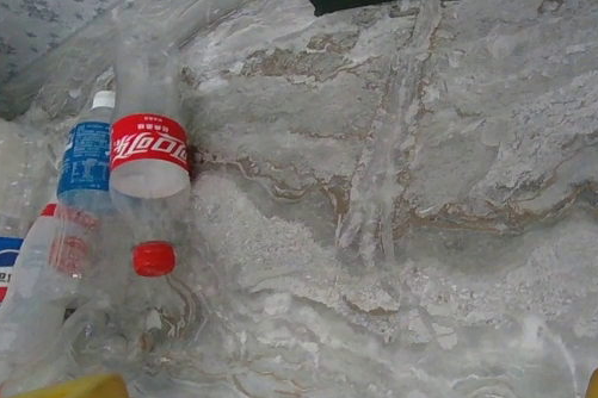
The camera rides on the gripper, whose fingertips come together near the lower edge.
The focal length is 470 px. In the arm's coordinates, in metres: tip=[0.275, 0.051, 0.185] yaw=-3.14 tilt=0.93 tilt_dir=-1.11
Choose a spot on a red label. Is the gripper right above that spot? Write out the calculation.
Red label: at (143, 135)
Going straight down, the gripper lands at: (533, 392)
Gap right in the picture ≈ -0.260 m
Gap up in the picture ≈ 0.199 m
Picture right, in the arm's axes = (cos(yaw), sin(yaw)) = (cos(-3.14), sin(-3.14)) = (-1.000, -0.002)
Picture up, in the arm's axes = (-sin(yaw), cos(yaw)) = (0.002, -1.000)
Move = gap right · picture right + gap up · picture up = -0.260 · (-1.000, -0.002) + 0.199 · (0.002, -1.000) = (0.260, -0.198) m
Target = tip + move = (0.275, 0.051) + (0.260, -0.198) = (0.535, -0.147) m
Distance to move = √(0.260² + (-0.198)²) = 0.327 m
Lined up (within 0.02 m)? 0.327 ≥ 0.02, so no
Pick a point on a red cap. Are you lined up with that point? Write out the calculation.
Red cap: at (154, 259)
Going straight down, the gripper lands at: (533, 392)
Gap right in the picture ≈ -0.250 m
Gap up in the picture ≈ 0.098 m
Picture right, in the arm's axes = (cos(yaw), sin(yaw)) = (cos(-3.14), sin(-3.14)) = (-1.000, -0.002)
Picture up, in the arm's axes = (-sin(yaw), cos(yaw)) = (0.002, -1.000)
Move = gap right · picture right + gap up · picture up = -0.250 · (-1.000, -0.002) + 0.098 · (0.002, -1.000) = (0.250, -0.098) m
Target = tip + move = (0.275, 0.051) + (0.250, -0.098) = (0.525, -0.047) m
Distance to move = √(0.250² + (-0.098)²) = 0.269 m
Lined up (within 0.02 m)? 0.269 ≥ 0.02, so no
